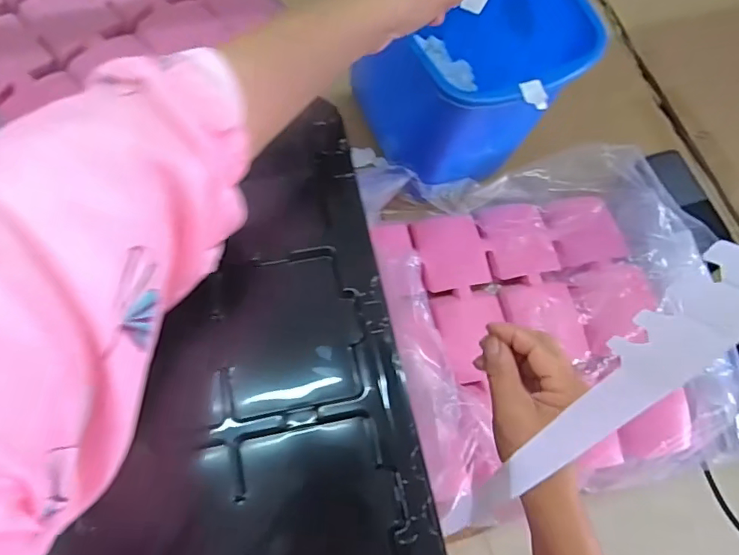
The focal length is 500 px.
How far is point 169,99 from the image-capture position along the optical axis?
0.651 ft

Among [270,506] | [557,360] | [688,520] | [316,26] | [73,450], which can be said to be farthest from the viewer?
[688,520]

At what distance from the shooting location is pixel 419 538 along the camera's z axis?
10.99 inches

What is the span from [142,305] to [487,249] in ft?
1.516

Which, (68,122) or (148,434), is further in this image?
(148,434)

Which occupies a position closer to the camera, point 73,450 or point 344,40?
point 73,450

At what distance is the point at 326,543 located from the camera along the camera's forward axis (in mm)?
283

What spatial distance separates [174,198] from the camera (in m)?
0.199

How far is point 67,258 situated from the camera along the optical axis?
0.169 m

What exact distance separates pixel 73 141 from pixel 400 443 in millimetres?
226

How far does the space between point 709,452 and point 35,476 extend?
557 mm

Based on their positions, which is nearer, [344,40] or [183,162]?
[183,162]

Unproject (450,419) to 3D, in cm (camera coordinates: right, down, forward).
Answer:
(7.4, 13.0, 47.2)

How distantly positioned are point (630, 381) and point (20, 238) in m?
0.237

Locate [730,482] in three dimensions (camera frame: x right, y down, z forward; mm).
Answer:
(919, 523, 1350)

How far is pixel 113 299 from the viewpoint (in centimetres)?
18.0

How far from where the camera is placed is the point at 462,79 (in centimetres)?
65.1

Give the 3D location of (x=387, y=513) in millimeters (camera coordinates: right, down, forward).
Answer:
(10, 132, 286)

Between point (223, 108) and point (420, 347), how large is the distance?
1.124 feet

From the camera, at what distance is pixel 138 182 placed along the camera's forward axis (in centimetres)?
18.5

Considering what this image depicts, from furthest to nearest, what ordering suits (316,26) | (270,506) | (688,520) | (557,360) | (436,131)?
(688,520) > (436,131) > (557,360) > (270,506) > (316,26)

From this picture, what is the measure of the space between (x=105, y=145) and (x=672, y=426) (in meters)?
0.559

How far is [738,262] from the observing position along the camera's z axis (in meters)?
0.163
